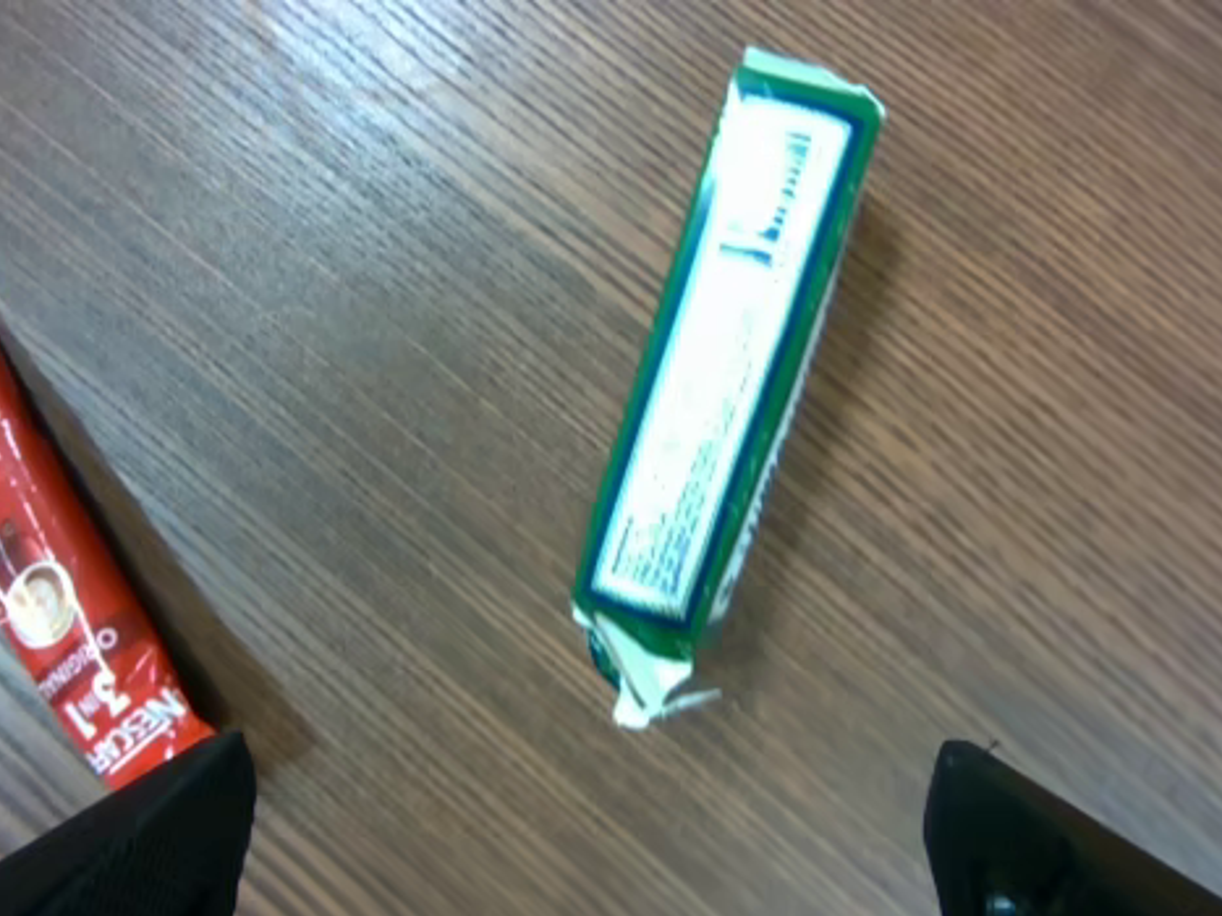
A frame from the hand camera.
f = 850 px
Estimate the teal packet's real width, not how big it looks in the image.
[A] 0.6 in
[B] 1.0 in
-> B
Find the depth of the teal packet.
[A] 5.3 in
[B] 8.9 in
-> A
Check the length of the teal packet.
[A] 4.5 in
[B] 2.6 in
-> A
